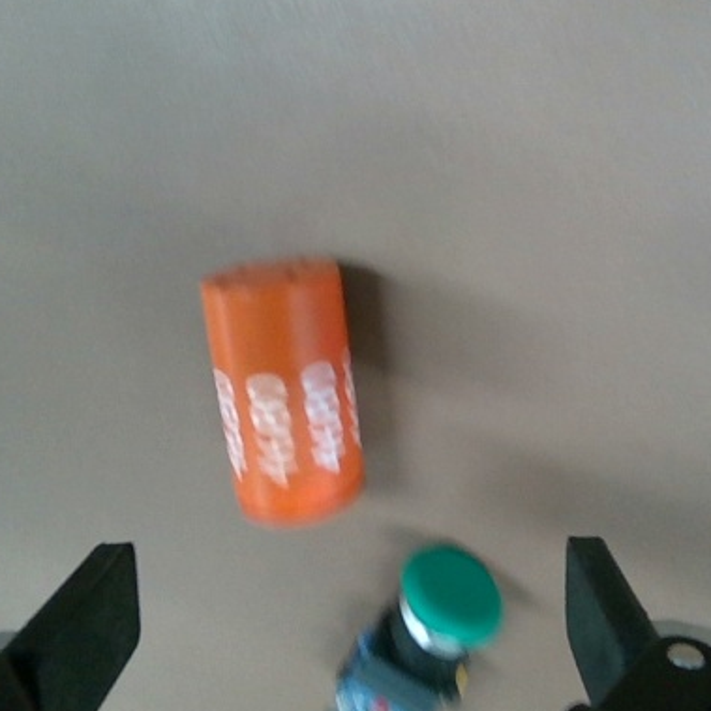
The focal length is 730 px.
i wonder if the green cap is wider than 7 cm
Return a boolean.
false

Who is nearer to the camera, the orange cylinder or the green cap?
The orange cylinder, I think.

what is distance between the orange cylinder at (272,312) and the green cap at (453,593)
~12.0 cm

